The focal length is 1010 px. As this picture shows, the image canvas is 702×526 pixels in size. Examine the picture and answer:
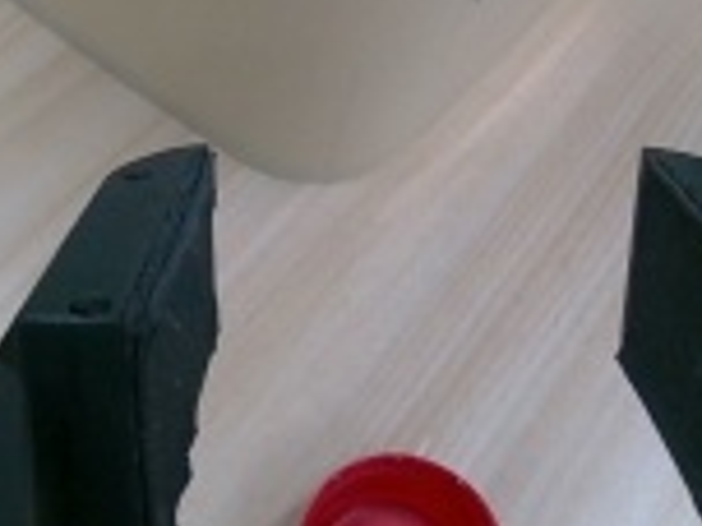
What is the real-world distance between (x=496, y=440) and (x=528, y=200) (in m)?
0.06

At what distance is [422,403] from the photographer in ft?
0.62

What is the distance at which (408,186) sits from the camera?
0.699 feet

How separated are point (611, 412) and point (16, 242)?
0.12 metres

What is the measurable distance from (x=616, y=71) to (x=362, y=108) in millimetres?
84

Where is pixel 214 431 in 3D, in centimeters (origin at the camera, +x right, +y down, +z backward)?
(-2.4, 2.9, -17.8)

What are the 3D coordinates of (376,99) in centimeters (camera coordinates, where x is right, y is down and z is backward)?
(0.5, -3.1, -18.8)

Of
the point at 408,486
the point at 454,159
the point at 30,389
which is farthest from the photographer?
the point at 454,159

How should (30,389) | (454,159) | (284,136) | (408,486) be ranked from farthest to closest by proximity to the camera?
1. (454,159)
2. (284,136)
3. (408,486)
4. (30,389)

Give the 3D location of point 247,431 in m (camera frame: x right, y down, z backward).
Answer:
(-0.018, 0.029, -0.179)

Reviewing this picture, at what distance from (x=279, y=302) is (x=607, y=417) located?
0.07 metres

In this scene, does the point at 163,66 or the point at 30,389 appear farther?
the point at 163,66

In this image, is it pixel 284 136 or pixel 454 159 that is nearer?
pixel 284 136

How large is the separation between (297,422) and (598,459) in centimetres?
5.6

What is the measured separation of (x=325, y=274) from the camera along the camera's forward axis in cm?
19.9

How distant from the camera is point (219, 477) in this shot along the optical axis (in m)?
0.17

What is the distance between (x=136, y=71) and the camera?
20.7 cm

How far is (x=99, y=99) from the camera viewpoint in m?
0.21

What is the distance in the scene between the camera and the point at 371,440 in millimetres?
183

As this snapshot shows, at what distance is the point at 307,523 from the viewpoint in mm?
161

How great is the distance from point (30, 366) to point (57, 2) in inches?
5.97

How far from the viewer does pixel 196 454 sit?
0.578 feet
